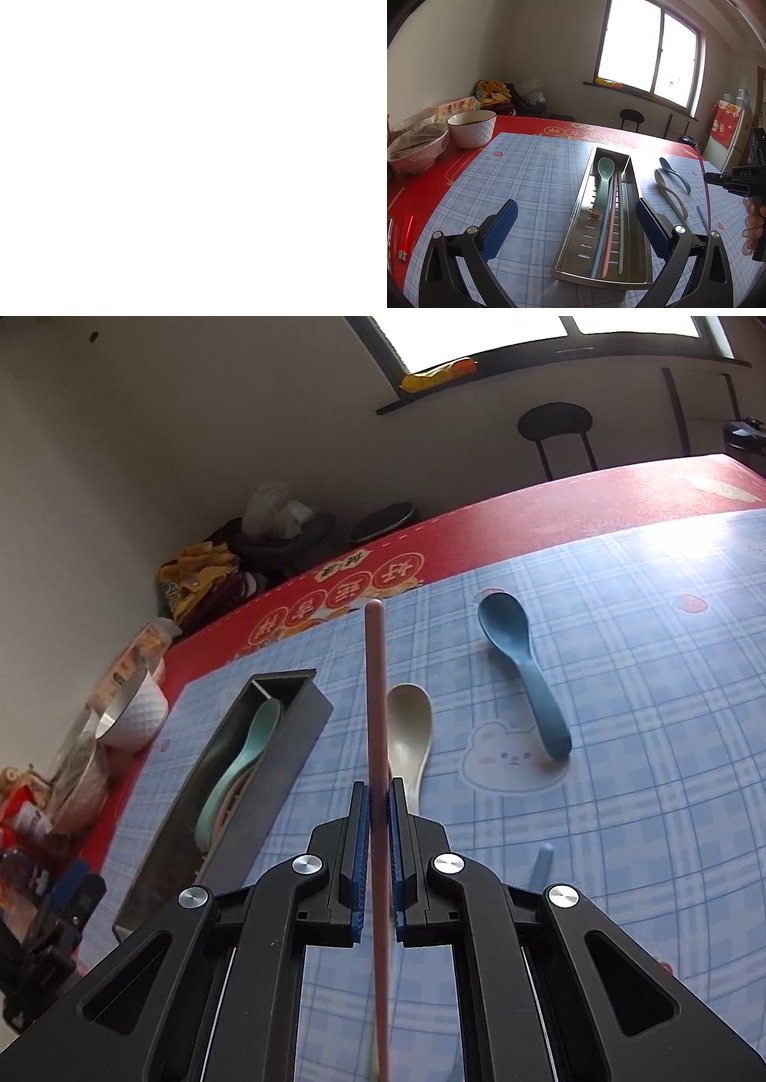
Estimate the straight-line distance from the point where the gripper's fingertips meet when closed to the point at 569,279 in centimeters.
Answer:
7.8

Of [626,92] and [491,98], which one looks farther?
[626,92]

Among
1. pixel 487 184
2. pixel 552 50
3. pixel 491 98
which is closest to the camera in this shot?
pixel 487 184

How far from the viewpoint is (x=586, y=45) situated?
101.7cm

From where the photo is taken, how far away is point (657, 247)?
0.064m

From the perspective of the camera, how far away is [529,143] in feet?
1.253

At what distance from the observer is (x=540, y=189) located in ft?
0.780

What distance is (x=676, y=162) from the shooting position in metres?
0.442

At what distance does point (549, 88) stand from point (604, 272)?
4.303ft

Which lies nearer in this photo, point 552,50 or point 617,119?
point 552,50

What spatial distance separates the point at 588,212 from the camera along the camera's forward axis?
212 millimetres

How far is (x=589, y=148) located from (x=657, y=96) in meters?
1.472

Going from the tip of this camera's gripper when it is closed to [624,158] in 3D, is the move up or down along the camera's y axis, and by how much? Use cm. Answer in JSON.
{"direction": "up", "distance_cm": 3.3}

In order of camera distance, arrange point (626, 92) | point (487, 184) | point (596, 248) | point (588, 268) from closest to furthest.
point (588, 268), point (596, 248), point (487, 184), point (626, 92)

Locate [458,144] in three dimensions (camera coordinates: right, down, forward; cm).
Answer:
(-29.4, -3.2, 28.1)

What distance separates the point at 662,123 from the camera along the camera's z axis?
55.25 inches

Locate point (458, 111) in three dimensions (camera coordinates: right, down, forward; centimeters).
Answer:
(-51.4, -20.5, 46.3)

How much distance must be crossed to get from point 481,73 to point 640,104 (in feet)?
4.703

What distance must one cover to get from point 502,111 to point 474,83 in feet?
1.153

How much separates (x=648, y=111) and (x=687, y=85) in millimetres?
853

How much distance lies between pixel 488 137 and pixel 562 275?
357 millimetres

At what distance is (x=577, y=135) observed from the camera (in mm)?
500

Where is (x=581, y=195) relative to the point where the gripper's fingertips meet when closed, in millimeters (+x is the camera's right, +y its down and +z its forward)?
(7, 14, 55)

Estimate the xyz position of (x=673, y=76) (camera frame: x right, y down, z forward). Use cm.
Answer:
(119.3, -99.1, 127.4)

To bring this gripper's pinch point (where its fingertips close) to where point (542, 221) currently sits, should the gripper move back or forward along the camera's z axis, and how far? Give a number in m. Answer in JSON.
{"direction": "forward", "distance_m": 0.052}

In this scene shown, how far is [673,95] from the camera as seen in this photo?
1393 mm

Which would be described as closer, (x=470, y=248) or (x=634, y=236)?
(x=470, y=248)
